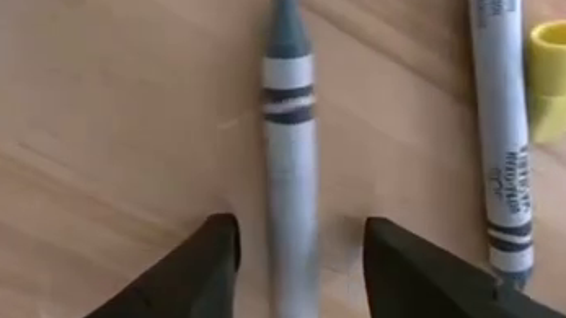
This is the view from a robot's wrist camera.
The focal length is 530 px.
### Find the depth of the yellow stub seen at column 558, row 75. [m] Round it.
0.09

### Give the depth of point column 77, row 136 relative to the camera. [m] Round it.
0.09

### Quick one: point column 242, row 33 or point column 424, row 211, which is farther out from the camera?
point column 424, row 211

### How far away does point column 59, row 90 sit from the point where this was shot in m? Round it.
0.08

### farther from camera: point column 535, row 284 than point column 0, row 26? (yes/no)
yes

